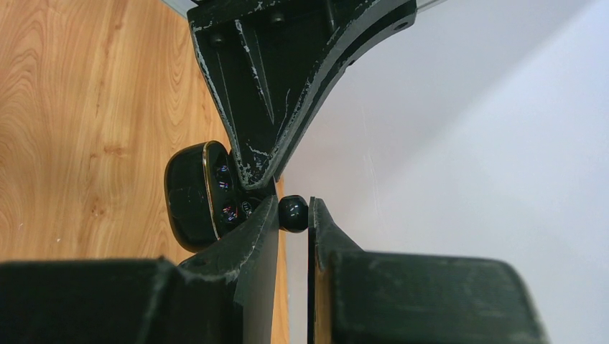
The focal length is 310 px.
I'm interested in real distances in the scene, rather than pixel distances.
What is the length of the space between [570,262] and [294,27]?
573mm

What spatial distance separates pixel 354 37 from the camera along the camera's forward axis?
0.439 feet

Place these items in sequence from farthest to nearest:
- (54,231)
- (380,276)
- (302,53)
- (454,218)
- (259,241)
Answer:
(454,218) > (54,231) > (302,53) > (259,241) > (380,276)

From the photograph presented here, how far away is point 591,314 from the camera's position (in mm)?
445

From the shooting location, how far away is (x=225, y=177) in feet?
0.50

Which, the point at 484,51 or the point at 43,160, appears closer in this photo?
the point at 43,160

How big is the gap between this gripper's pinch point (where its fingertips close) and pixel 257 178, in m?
0.02

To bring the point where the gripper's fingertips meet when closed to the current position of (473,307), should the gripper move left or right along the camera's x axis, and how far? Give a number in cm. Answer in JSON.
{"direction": "right", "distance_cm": 2.3}

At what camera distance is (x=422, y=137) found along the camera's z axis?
63.8 centimetres

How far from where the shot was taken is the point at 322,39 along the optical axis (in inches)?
5.29

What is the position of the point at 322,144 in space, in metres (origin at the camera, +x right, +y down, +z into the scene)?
(0.052, -0.064, 0.768)

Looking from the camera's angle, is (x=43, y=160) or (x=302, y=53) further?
(x=43, y=160)

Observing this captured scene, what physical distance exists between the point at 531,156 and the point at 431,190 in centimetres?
17.3

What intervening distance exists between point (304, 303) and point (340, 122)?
29.24 inches

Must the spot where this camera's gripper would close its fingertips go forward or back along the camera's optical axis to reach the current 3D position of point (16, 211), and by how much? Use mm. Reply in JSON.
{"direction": "forward", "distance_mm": 189}

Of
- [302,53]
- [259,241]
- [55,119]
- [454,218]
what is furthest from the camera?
[454,218]

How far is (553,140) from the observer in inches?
20.39

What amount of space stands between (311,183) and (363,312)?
726 millimetres

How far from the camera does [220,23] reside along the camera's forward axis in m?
0.13

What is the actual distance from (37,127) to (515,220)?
2.343 ft

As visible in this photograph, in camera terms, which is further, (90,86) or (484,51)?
(484,51)

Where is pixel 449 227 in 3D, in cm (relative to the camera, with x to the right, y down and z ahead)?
(27.6, 10.7, 56.9)

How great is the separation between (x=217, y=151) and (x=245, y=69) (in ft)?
0.14

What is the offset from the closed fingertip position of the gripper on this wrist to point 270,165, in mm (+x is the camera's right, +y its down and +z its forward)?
(-9, -20, 3)

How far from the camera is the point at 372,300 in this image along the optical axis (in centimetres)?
3.1

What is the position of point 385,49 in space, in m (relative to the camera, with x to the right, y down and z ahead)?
(0.202, -0.293, 0.740)

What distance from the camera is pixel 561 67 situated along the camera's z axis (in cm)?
53.7
